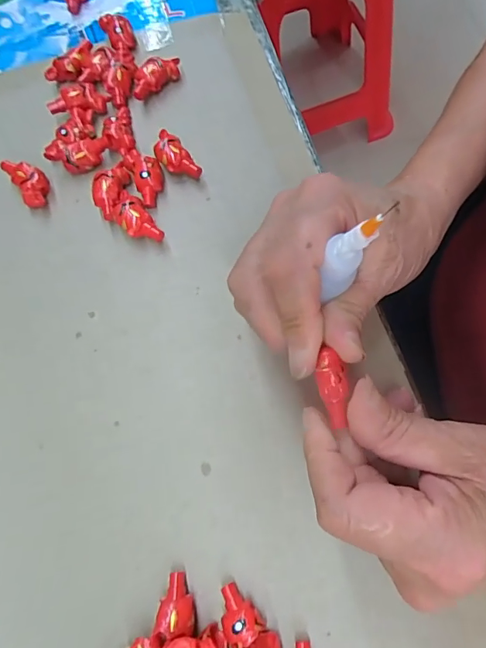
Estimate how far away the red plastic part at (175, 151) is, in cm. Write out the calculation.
Endpoints: (160, 130), (198, 179)
Physical span ≈ 3.8 cm
Span in the image = √((198 - 160)² + (179 - 130)²) = 62 px
Focal length ≈ 440 px
Distance from the camera = focal length × physical span / span in the image = 440 × 3.8 / 62 = 27.0 cm
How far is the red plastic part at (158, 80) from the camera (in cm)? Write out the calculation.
Endpoints: (133, 91), (180, 61)
Physical span ≈ 3.7 cm
Span in the image = √((180 - 133)² + (91 - 61)²) = 56 px
Distance from the camera = focal length × physical span / span in the image = 440 × 3.7 / 56 = 29.1 cm
